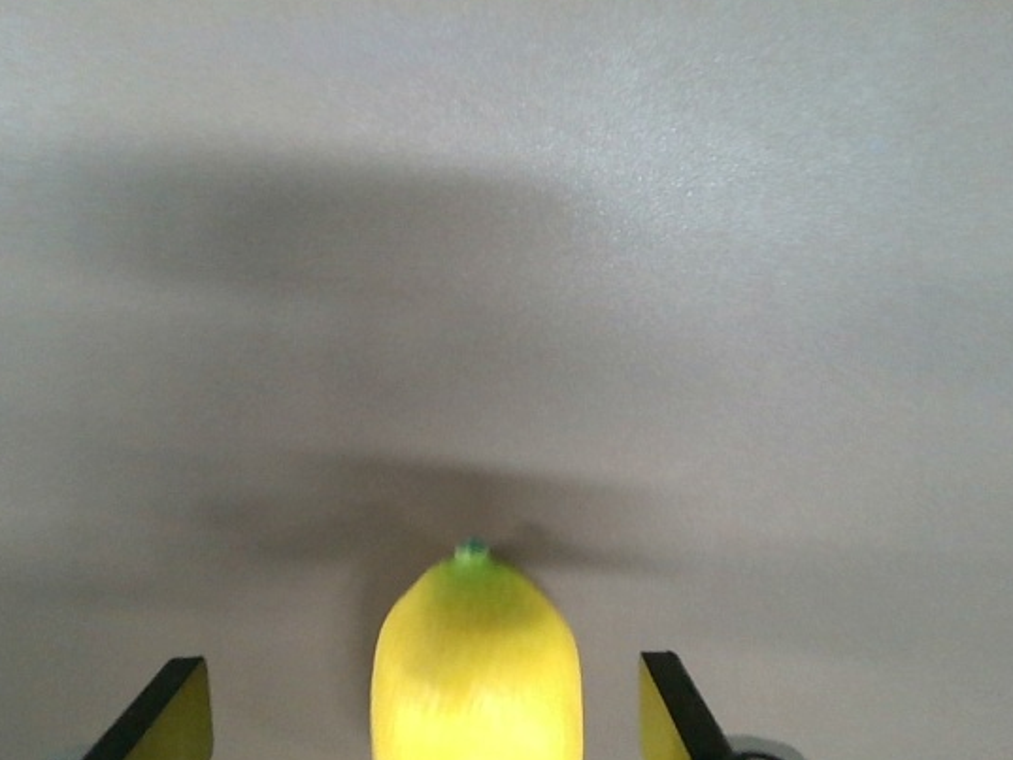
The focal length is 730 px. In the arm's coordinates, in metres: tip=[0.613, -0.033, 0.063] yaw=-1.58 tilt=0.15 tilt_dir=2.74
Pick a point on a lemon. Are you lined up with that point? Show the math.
Lemon: at (476, 710)
Where the gripper would land: (439, 589)
Offset right in the image ≈ 0.010 m
Offset up in the image ≈ -0.020 m
Image right, in the arm's axes = (cos(yaw), sin(yaw)) = (cos(-1.58), sin(-1.58)) = (-0.009, -1.000)
Image up, in the arm's axes = (-sin(yaw), cos(yaw)) = (1.000, -0.009)
Move = offset right × image right + offset up × image up = 0.010 × (-0.009, -1.000) + (-0.020) × (1.000, -0.009) = (-0.020, -0.010) m
New position = tip + move = (0.613, -0.033) + (-0.020, -0.010) = (0.593, -0.043) m
Length of the move = √((-0.020)² + (-0.010)²) = 0.022 m
Lined up (within 0.02 m)? 0.022 ≥ 0.02, so no
